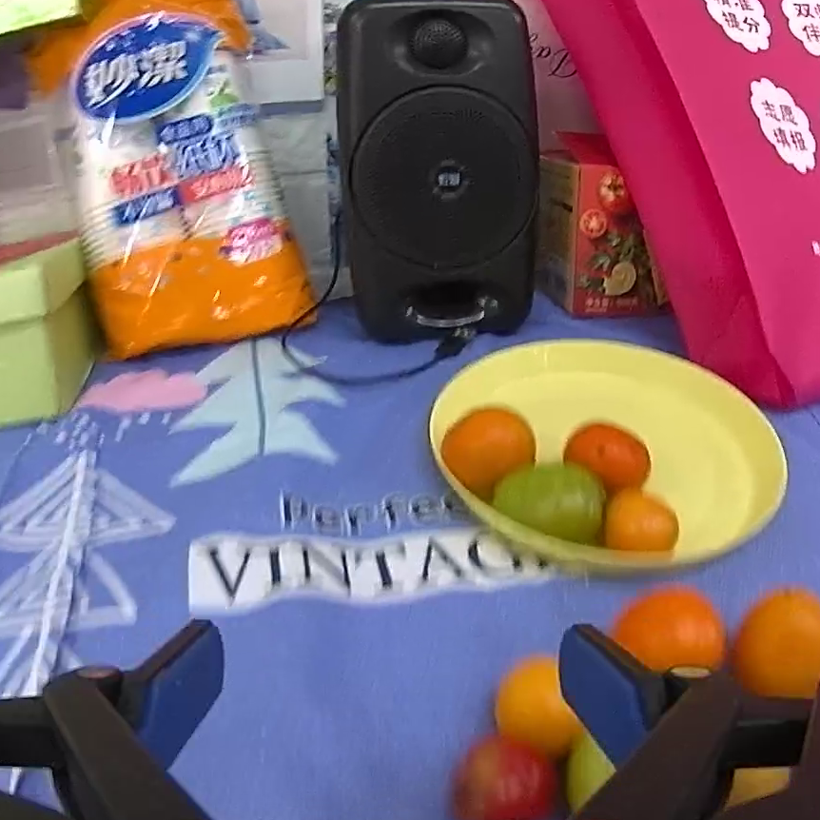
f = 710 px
Rotating the picture 90 degrees counterclockwise, which would sit farther left, the green fruit at 555,498 or the black speaker?
Answer: the black speaker
Moving sideways, through which edge could the pink bag at 730,34 leave the frame only after the longer trip: right or left?
Answer: left
To describe the green fruit at 555,498 compared to the black speaker in real life, which word is accurate, bigger or smaller?
Answer: smaller
Moving your eyes downward from the top of the picture, which do you hit first: the black speaker or the green fruit at 555,498?
Answer: the black speaker
If the camera can't move and both are equally far away, which of the black speaker or the green fruit at 555,498 would need a more wide-angle setting to fill the picture?
Answer: the black speaker
